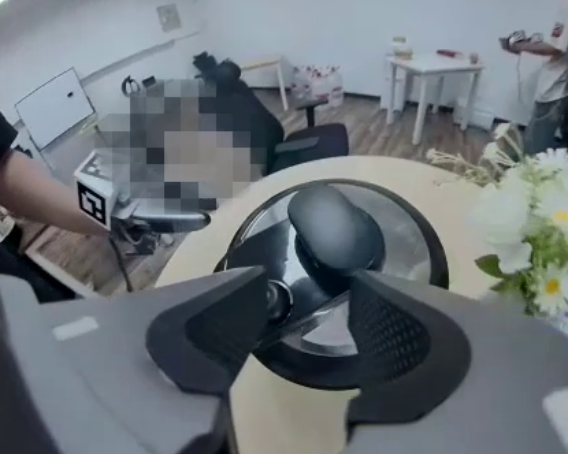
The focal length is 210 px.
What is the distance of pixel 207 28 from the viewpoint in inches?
122.13

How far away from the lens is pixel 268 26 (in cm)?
240.9

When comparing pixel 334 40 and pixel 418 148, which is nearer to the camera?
pixel 418 148

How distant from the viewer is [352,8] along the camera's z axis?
156.2 cm

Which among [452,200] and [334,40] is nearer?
[452,200]

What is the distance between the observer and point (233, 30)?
2830mm

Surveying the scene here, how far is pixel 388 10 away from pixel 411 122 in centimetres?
143.6

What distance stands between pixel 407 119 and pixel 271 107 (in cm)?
213.2

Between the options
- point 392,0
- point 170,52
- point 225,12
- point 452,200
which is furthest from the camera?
point 170,52

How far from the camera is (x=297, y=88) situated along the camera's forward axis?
292.4 centimetres

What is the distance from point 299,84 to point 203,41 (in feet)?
9.691

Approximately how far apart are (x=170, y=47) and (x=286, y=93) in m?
2.880

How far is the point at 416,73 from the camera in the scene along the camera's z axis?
1.172 m

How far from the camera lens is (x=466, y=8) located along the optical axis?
2.759 feet

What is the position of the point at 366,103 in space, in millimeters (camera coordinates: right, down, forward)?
(1154, -1719, 2412)

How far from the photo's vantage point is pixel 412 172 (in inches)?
22.67

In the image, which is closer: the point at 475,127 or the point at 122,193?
the point at 122,193

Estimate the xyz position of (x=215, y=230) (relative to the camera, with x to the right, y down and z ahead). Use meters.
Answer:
(-0.196, 0.014, 0.599)

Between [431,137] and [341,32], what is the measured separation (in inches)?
74.32

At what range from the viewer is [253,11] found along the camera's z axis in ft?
7.595

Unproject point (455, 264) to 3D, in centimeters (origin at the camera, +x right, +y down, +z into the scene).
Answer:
(36.8, 10.4, 37.7)

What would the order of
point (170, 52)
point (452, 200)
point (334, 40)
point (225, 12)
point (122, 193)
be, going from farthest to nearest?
point (170, 52), point (225, 12), point (334, 40), point (452, 200), point (122, 193)

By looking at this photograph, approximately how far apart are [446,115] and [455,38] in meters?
0.950
